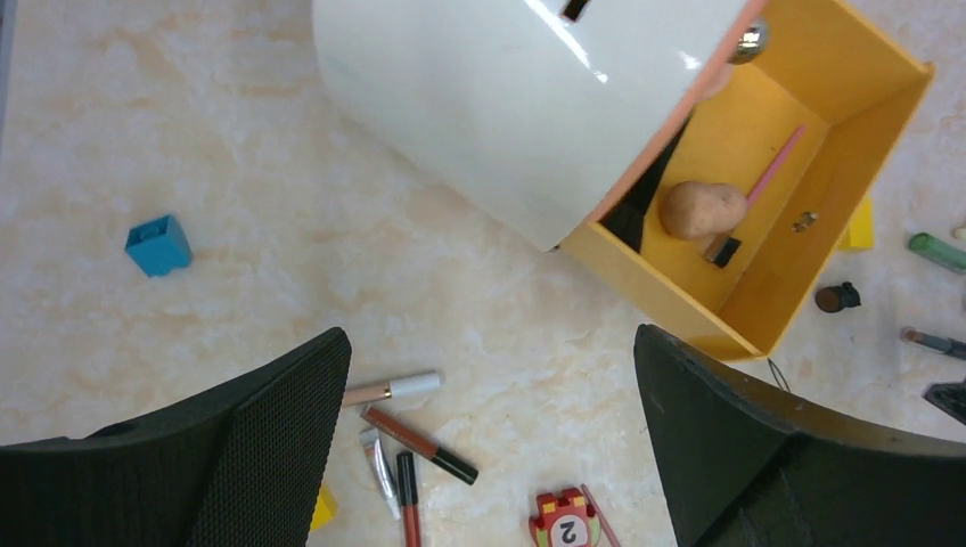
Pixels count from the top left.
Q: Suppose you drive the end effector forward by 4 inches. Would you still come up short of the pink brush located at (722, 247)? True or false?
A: True
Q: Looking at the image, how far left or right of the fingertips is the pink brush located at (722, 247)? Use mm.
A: 159 millimeters right, more or less.
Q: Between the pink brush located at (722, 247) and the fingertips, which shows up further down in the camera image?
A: In the camera image, the fingertips appear further down.
